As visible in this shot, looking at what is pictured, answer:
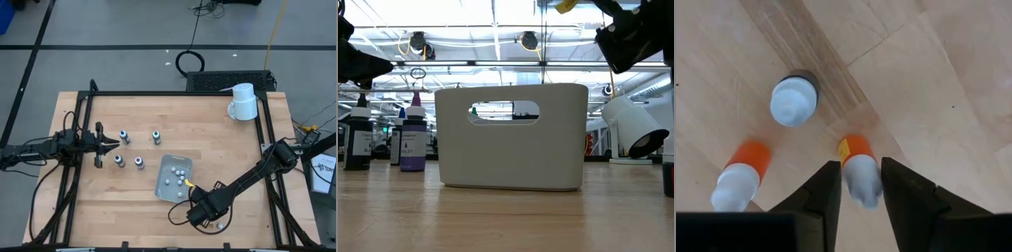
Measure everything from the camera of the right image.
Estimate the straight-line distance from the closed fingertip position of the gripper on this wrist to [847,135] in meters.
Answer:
0.024

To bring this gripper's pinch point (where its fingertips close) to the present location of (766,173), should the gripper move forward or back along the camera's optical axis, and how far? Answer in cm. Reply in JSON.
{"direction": "forward", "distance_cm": 2.3}

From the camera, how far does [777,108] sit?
0.078m

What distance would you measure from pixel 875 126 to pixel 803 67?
51 millimetres

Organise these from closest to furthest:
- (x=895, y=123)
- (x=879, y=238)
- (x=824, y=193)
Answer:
(x=824, y=193), (x=895, y=123), (x=879, y=238)

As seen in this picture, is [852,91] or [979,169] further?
[979,169]

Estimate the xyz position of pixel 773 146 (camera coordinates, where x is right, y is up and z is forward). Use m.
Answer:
(-0.040, -0.012, 0.126)

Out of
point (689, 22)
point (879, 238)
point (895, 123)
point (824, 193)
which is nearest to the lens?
point (824, 193)

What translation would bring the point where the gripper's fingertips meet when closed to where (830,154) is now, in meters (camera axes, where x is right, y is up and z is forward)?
(-0.016, 0.002, 0.022)

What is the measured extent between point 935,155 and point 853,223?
2.73 inches

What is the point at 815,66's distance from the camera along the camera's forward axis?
0.372 ft

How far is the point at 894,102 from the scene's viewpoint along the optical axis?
0.125m

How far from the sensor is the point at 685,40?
103 millimetres

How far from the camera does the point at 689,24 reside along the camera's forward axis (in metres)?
0.101

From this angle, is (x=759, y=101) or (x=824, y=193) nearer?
(x=824, y=193)

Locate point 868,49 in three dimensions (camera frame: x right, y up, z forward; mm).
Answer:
(12, 38, 113)

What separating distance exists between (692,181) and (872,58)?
0.401 feet

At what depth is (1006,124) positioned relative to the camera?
0.137 m

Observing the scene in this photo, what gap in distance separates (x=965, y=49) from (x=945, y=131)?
4.6 cm

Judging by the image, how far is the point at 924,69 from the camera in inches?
4.72

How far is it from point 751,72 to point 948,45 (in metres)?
0.101

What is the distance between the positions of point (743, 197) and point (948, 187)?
125 millimetres

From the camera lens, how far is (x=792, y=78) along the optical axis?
0.291 ft

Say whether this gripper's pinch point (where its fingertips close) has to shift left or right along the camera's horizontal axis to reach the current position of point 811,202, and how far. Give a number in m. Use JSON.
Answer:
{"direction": "left", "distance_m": 0.017}

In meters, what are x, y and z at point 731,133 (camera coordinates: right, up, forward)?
(-0.061, -0.004, 0.121)

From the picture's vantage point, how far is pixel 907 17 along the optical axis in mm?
110
